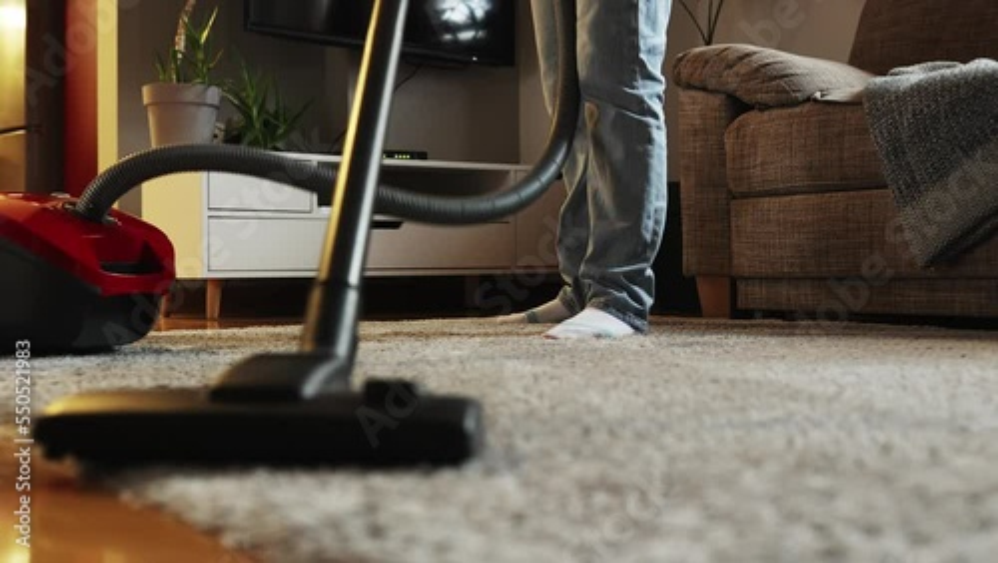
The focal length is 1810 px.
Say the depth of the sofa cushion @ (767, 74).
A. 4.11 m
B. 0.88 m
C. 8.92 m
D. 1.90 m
A

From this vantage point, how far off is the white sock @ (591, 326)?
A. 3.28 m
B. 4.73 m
A

